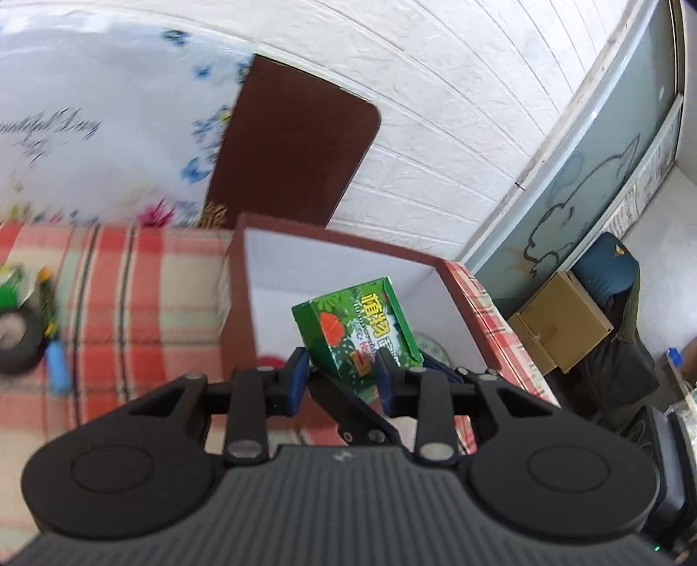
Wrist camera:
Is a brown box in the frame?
yes

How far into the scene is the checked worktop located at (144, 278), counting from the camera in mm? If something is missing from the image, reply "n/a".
roughly 307 mm

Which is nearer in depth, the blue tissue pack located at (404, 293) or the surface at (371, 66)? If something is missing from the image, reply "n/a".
n/a

